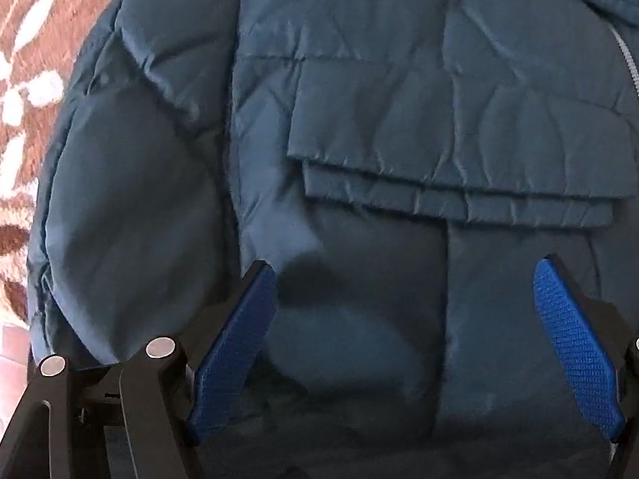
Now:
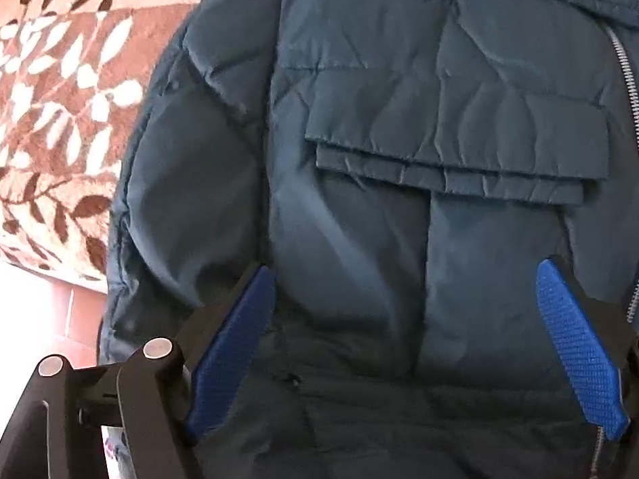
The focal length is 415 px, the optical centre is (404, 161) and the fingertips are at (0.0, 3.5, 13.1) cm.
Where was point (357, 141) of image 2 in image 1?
[359, 159]
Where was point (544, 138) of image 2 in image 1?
[573, 152]
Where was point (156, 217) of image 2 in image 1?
[85, 270]
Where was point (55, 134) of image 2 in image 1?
out of view
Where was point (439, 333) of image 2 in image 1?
[461, 385]
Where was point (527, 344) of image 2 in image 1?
[552, 388]
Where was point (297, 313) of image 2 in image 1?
[283, 385]
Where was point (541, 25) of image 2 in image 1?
[551, 17]
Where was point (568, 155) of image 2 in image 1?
[598, 172]
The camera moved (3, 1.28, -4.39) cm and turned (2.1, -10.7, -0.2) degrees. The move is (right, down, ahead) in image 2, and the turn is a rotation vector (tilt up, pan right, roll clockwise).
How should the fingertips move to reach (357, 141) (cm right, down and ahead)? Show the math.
Same point in image 1: (359, 159)
Lens distortion: small
Without the rotation = (359, 159) rotated by (-2.1, 10.7, 0.2) degrees = (437, 174)
Parallax in x = 437 − 357 = 80 px
Pixels from centre = 437 − 404 = 33 px
Depth = (focal length × move right − pixels from centre × move ahead) ÷ parallax = (415 × 3 − 33 × (-4.39)) ÷ 80 = (1245 − (-144.87)) ÷ 80 = 1389.87 ÷ 80 = 17.4 cm
Right of the camera = (x − centre x) × depth ÷ focal length = (357 − 404) × 17.4 ÷ 415 = -2.0 cm
Down from the camera = (y − centre y) × depth ÷ focal length = (141 − 161) × 17.4 ÷ 415 = -0.8 cm
From the fingertips = (right, down, depth) − fingertips = (-2.0, -0.8, 17.4) − (0.0, 3.5, 13.1) = (-2.0, -4.3, 4.3) cm
Would closing now pinch that exact spot? no
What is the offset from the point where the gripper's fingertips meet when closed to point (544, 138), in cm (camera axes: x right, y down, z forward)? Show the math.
Same point in image 1: (573, 152)
Lens distortion: small
Without the rotation = (573, 152) rotated by (-2.1, 10.7, 0.2) degrees = (672, 168)
Parallax in x = 672 − 544 = 128 px
Pixels from centre = 672 − 404 = 268 px
Depth = (focal length × move right − pixels from centre × move ahead) ÷ parallax = (415 × 3 − 268 × (-4.39)) ÷ 128 = (1245 − (-1176.52)) ÷ 128 = 2421.52 ÷ 128 = 18.9 cm
Right of the camera ≈ 6.7 cm
Down from the camera ≈ -1.1 cm
From the fingertips = (right, down, depth) − fingertips = (6.7, -1.1, 18.9) − (0.0, 3.5, 13.1) = (6.7, -4.6, 5.8) cm
Would closing now pinch that exact spot? no
